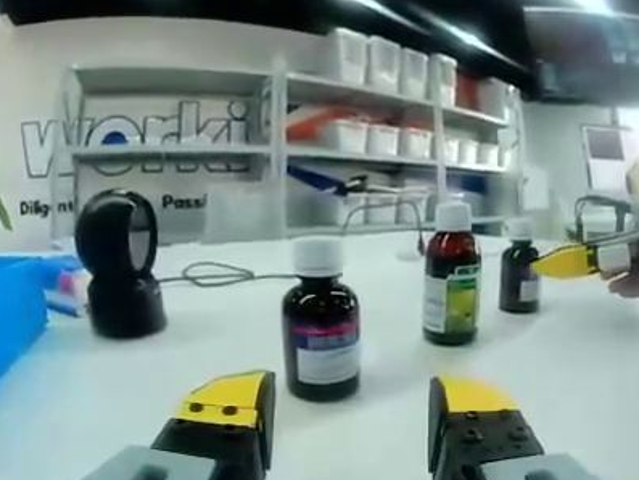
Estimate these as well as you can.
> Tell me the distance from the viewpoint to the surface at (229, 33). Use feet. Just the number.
7.1
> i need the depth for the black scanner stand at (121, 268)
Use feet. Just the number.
0.9
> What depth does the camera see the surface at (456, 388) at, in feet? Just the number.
0.3
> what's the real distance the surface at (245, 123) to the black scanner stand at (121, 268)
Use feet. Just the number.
7.4
